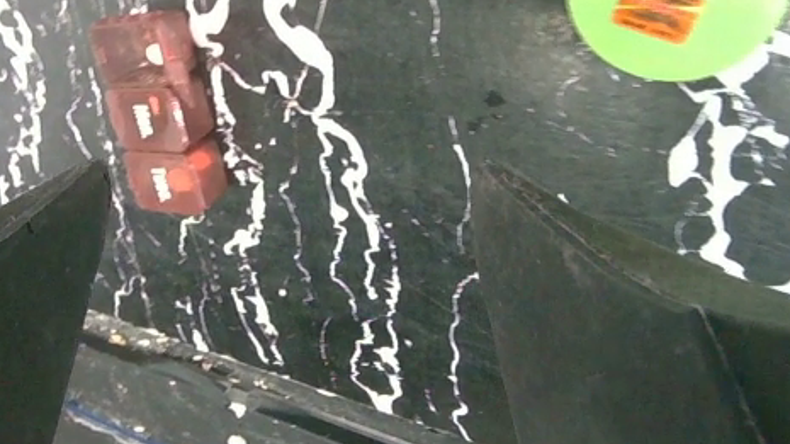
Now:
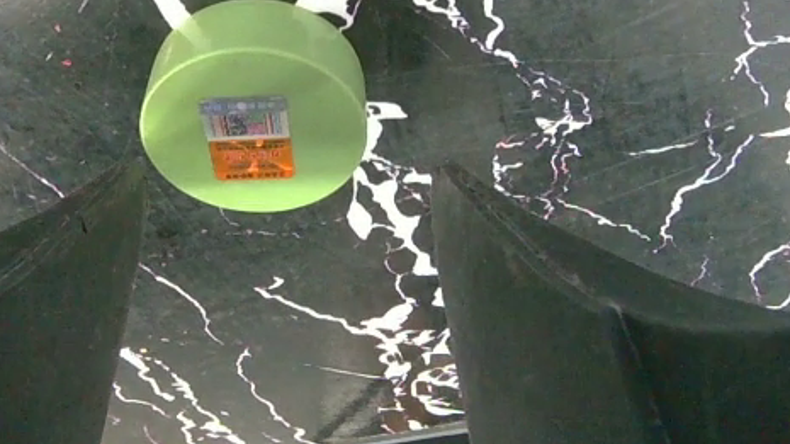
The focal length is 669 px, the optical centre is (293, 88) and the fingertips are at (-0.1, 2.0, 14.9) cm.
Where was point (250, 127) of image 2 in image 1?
out of view
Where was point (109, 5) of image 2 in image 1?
out of view
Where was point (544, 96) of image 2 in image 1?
out of view
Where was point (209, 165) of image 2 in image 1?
[614, 3]
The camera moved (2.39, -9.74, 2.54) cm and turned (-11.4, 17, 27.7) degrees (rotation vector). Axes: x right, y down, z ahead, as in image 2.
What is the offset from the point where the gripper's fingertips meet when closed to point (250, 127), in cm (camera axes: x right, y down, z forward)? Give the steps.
Match in image 1: out of view, so can't triangulate
Depth by eye ≈ 14.2 cm
Right of the camera = (x − centre x) × depth ÷ focal length = (250 − 293) × 14.2 ÷ 669 = -0.9 cm
Down from the camera = (y − centre y) × depth ÷ focal length = (127 − 88) × 14.2 ÷ 669 = 0.8 cm
Offset = (right, down, depth) − fingertips = (-0.9, 0.8, 14.2) − (-0.1, 2.0, 14.9) = (-0.8, -1.2, -0.7) cm
Would closing now pinch that exact spot? maybe
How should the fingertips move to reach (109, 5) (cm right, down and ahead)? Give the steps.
Match in image 1: out of view, so can't triangulate
Depth by eye ≈ 14.4 cm
Right of the camera = (x − centre x) × depth ÷ focal length = (109 − 293) × 14.4 ÷ 669 = -4.0 cm
Down from the camera = (y − centre y) × depth ÷ focal length = (5 − 88) × 14.4 ÷ 669 = -1.8 cm
Offset = (right, down, depth) − fingertips = (-4.0, -1.8, 14.4) − (-0.1, 2.0, 14.9) = (-3.9, -3.8, -0.5) cm
Would closing now pinch that exact spot? no
